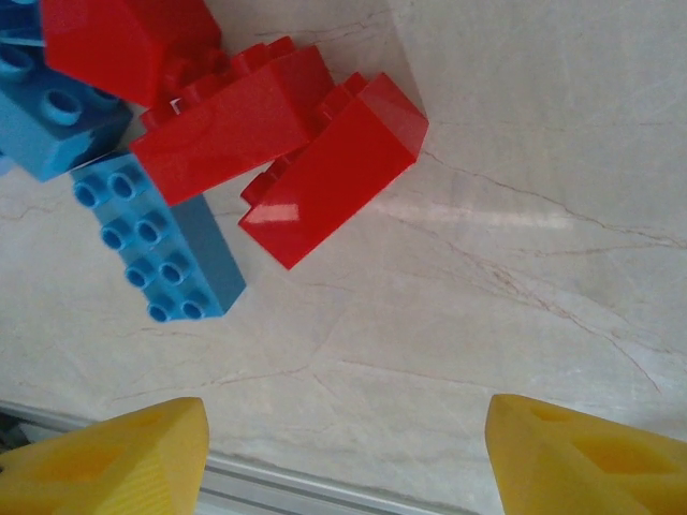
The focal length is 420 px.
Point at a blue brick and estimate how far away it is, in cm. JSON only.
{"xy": [177, 258], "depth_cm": 14.3}
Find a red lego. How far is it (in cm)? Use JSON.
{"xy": [318, 187], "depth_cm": 10.1}
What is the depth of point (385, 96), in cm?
10.1
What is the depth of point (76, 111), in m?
0.120
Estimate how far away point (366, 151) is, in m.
0.093
